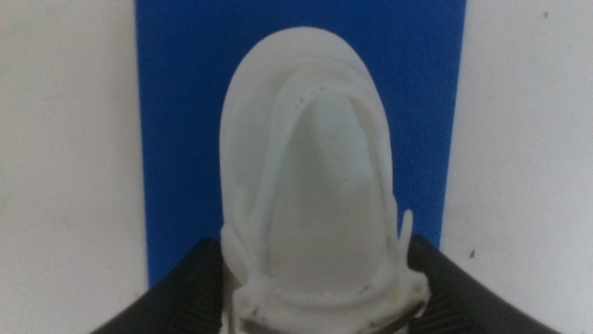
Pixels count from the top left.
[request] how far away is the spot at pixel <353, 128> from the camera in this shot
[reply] About 0.121 m
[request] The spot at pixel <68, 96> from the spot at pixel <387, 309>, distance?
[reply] About 0.119 m
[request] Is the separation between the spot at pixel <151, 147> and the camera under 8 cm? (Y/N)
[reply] N
